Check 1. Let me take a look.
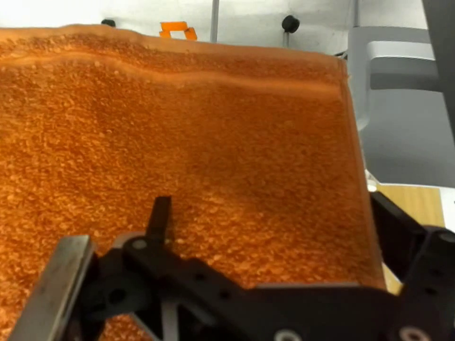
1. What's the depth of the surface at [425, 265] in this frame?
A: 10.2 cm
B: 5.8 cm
A
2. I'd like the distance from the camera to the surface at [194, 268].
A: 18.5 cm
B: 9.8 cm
B
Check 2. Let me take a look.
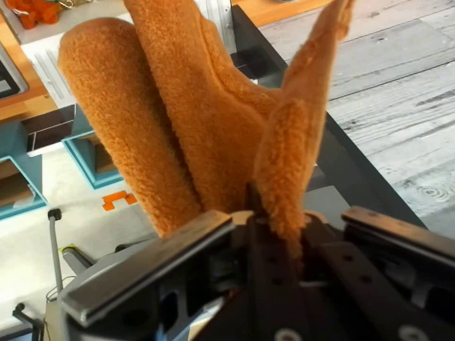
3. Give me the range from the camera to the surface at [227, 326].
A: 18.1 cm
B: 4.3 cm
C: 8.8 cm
C
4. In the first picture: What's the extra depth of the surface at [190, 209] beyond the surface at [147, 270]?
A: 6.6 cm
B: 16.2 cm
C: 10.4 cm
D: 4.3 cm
D
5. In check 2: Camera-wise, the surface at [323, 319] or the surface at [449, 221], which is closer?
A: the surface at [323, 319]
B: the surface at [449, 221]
A
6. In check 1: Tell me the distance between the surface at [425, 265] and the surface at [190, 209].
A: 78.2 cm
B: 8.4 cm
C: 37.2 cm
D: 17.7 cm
B
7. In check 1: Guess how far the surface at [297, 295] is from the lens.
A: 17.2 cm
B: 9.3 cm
B
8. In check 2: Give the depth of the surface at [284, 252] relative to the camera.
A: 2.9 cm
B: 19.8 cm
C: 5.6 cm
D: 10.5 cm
D
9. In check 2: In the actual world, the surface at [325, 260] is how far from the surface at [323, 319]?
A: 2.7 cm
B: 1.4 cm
A
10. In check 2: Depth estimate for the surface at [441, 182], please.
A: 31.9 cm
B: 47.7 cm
A
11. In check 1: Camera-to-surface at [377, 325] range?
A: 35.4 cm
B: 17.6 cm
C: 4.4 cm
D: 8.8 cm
D
